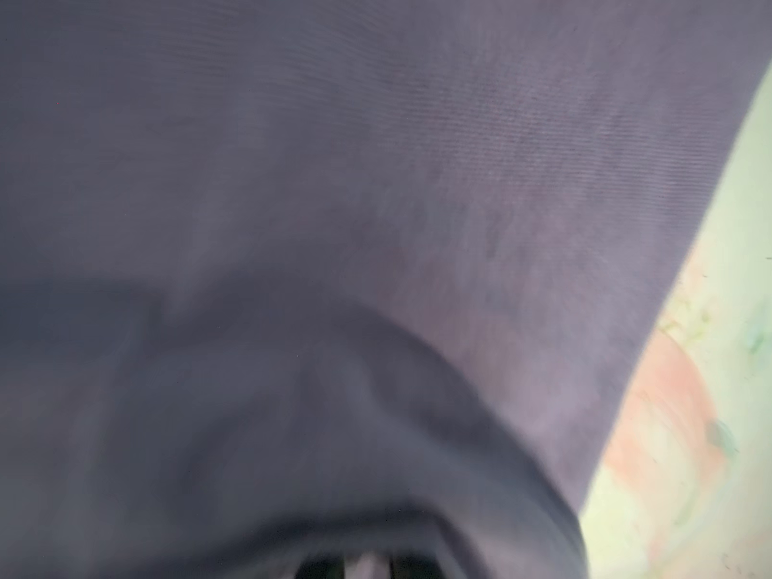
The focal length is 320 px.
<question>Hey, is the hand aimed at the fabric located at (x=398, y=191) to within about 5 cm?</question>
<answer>No.</answer>
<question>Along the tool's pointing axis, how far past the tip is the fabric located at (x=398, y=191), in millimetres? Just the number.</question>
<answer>38</answer>
